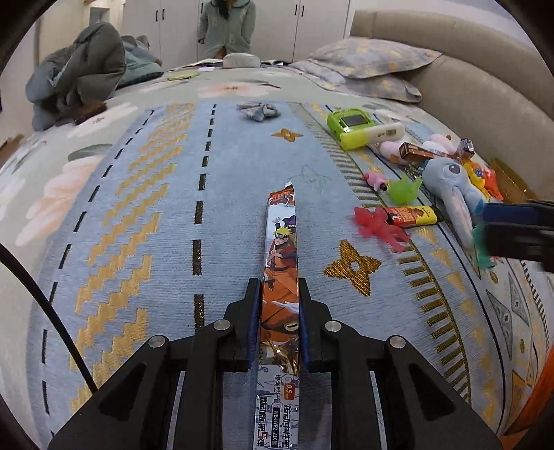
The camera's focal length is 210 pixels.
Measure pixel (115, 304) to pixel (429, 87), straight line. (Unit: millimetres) About 1069 mm
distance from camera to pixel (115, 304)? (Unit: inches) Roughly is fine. About 4 in
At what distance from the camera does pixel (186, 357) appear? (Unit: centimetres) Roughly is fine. About 6 cm
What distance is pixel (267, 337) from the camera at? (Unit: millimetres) About 86 mm
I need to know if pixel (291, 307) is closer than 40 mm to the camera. Nope
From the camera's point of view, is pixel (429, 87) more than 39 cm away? Yep
